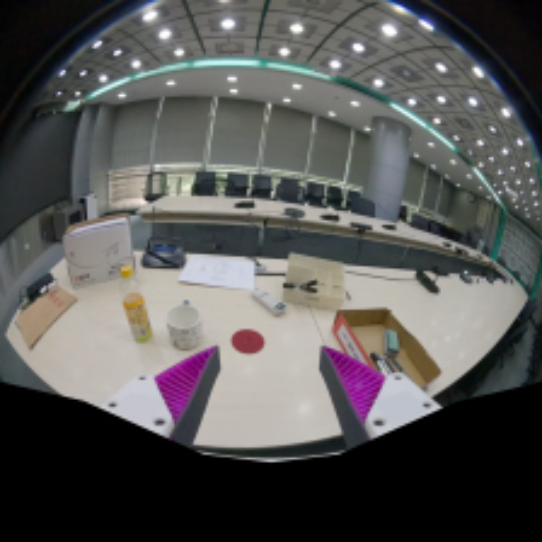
Distance of the yellow bottle from the lens in centimetres? -> 43.4
Check whether the camera can see a small cup. -> Yes.
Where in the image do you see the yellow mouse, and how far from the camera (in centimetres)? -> Not visible.
